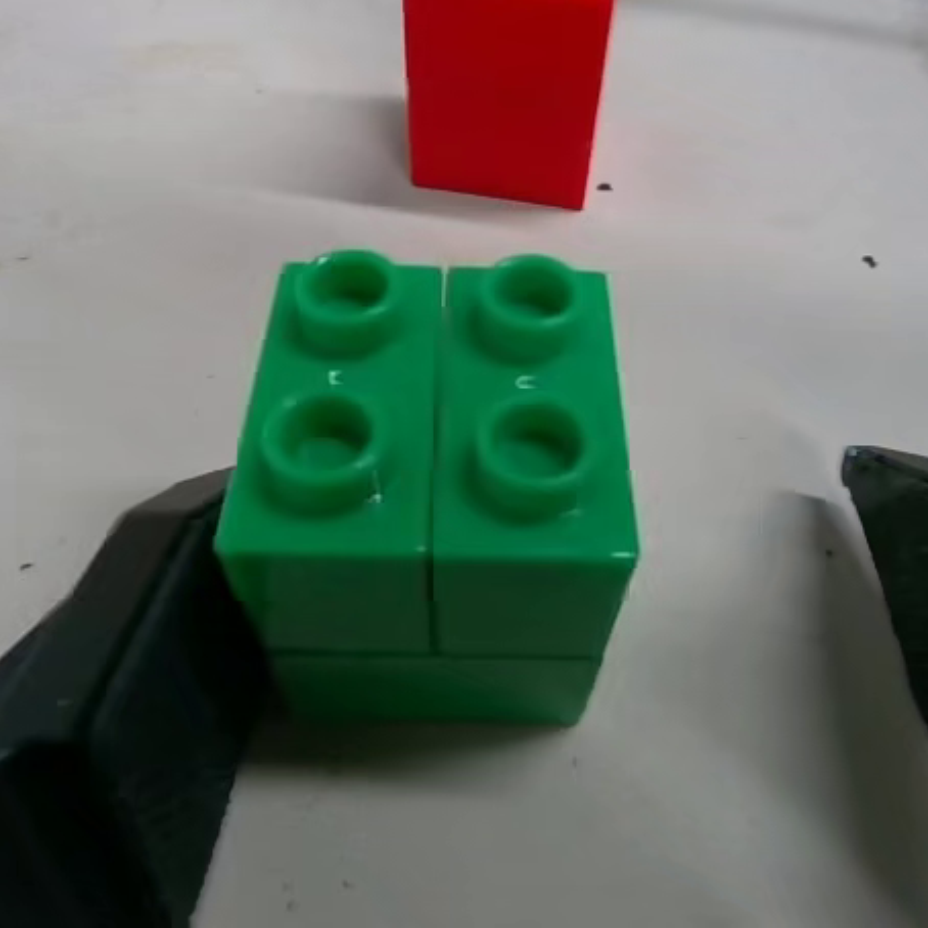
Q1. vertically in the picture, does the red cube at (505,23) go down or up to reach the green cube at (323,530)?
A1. down

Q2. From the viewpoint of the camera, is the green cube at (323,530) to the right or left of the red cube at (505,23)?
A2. left

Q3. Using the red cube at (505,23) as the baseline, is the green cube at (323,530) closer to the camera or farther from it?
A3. closer

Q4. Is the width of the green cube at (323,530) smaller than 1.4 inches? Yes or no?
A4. yes

